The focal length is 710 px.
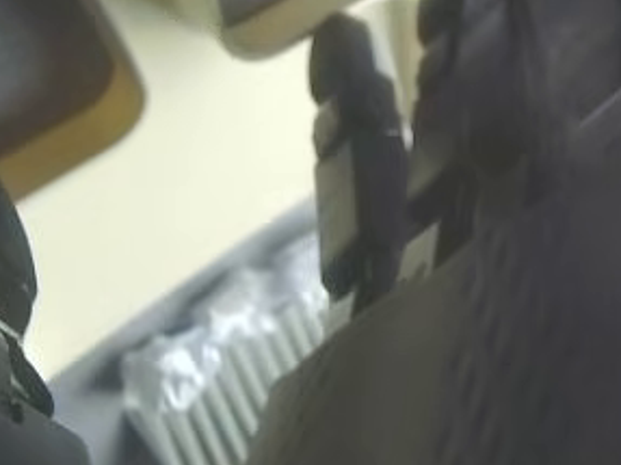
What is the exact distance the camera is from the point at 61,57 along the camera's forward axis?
17.4 centimetres

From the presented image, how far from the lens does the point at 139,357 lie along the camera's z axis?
0.900 ft

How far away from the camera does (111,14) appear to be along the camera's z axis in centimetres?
17.1

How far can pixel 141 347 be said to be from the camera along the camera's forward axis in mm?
281

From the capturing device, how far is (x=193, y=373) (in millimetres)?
275

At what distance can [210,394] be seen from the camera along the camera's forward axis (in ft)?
1.039

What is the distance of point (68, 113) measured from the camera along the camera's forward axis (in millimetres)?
188

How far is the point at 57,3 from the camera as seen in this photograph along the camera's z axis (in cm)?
16.4

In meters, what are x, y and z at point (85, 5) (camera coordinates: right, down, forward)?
(-0.051, -0.052, 0.168)

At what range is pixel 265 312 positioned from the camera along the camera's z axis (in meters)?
0.291

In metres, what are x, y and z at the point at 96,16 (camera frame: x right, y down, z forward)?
(-0.049, -0.051, 0.171)
